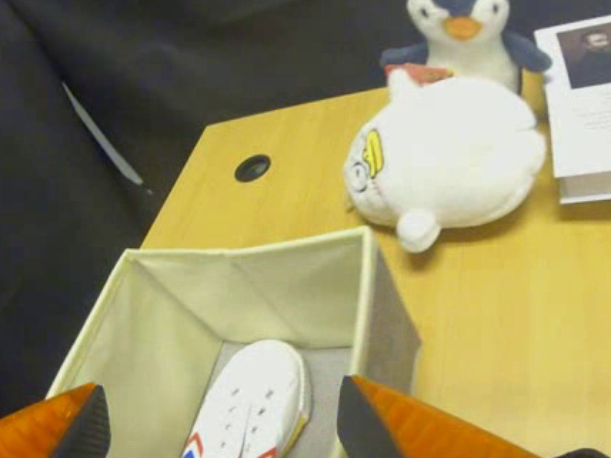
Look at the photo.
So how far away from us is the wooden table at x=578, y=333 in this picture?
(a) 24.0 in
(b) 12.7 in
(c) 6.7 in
b
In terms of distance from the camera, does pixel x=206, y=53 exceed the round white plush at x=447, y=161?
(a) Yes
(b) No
a
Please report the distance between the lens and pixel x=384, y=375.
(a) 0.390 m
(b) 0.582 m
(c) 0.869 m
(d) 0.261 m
d
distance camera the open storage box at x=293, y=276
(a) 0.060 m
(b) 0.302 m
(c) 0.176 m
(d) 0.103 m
b
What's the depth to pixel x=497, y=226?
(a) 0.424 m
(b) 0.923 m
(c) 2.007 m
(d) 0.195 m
a
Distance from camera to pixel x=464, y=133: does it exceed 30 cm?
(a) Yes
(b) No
a
